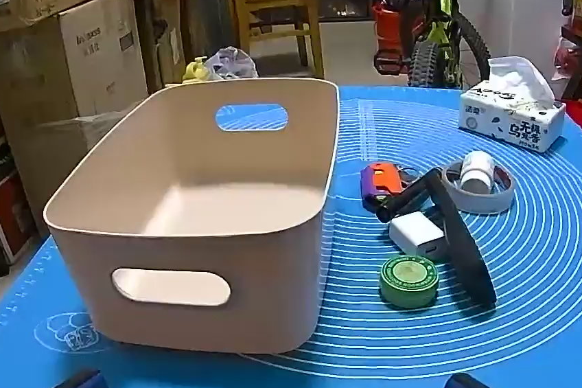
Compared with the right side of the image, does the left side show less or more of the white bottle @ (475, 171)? less
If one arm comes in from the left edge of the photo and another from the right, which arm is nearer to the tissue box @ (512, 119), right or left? right
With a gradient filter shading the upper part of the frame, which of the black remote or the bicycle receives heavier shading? the bicycle
